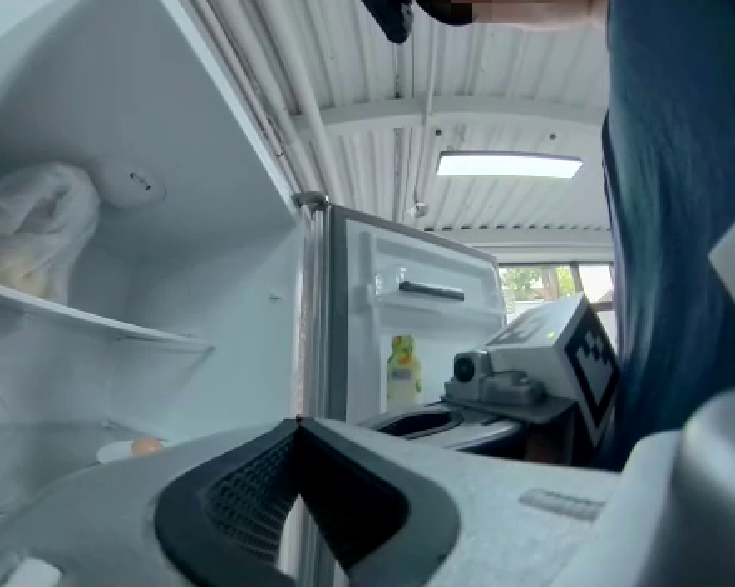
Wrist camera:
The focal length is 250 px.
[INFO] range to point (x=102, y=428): 0.31 meters
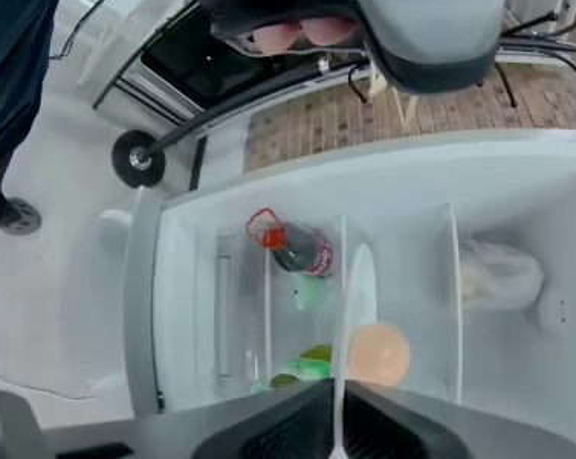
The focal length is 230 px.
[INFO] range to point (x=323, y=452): 0.08 meters
